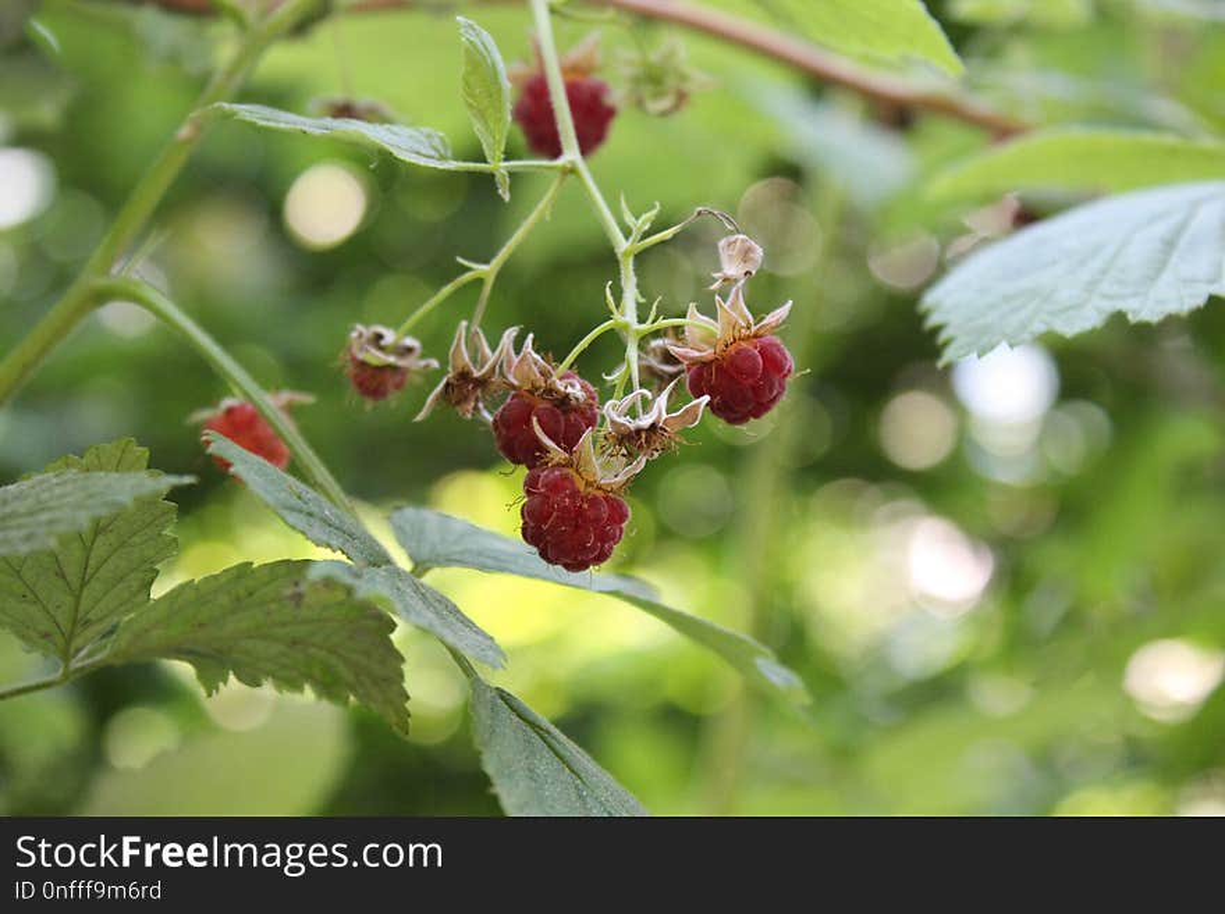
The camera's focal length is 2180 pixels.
Along the viewing direction, how far away is the green stem at [230, 374]?
29.6 cm
The green stem at [230, 374] width?
0.3 cm
Estimate the physical length of the sunlit leaf at [525, 562] from the picture.
6.6 cm
